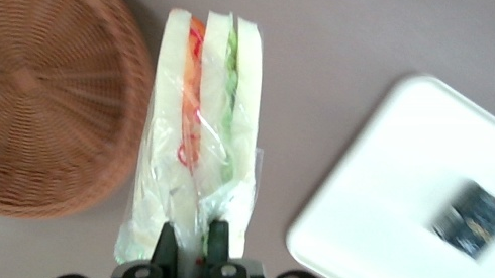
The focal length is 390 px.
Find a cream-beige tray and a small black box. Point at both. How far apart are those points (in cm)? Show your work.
Cream-beige tray: pixel (393, 212), depth ≈ 46.7 cm
Small black box: pixel (473, 217), depth ≈ 44.4 cm
Difference in the image plane ≈ 8.3 cm
Depth difference = 46.7 − 44.4 = 2.3 cm
Total distance = √(difference in the image plane² + depth difference²) = √(8.3² + 2.3²) = 8.6 cm
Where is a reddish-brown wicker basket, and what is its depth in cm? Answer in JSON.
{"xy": [20, 70], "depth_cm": 42.6}
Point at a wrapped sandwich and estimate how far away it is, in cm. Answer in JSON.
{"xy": [204, 116], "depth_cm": 16.5}
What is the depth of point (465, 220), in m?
0.45
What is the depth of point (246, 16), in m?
0.42
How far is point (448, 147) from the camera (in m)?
0.44
